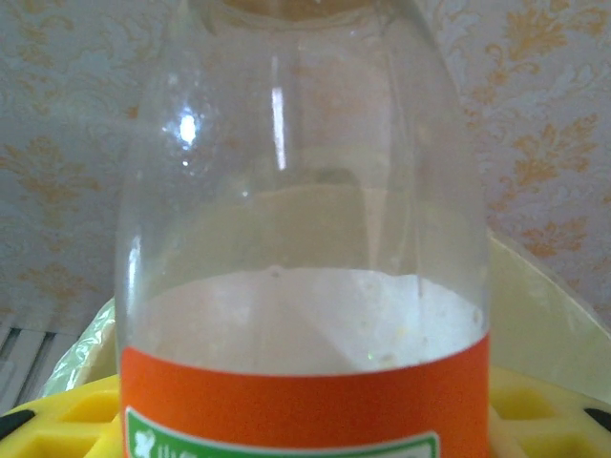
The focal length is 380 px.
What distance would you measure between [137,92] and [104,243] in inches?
5.05

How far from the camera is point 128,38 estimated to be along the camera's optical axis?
0.179 meters

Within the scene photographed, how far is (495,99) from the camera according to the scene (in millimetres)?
200

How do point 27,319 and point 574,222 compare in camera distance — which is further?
point 27,319

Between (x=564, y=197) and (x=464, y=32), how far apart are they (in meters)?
0.151

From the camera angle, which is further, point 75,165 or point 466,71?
point 75,165

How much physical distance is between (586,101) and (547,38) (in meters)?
0.050

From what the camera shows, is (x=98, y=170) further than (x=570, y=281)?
No

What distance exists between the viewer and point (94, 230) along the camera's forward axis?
264 mm

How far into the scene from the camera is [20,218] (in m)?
0.255

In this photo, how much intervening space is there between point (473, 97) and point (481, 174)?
0.056m

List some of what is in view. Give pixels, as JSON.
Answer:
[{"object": "orange label", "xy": [305, 405]}]

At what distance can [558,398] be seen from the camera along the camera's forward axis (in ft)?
0.210

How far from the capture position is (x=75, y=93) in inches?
7.75

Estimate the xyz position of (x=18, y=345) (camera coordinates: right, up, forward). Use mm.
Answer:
(-267, -110, 351)

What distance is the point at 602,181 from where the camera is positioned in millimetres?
247

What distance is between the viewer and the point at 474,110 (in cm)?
20.4

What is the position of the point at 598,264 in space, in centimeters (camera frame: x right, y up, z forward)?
(25.5, -3.0, 31.9)
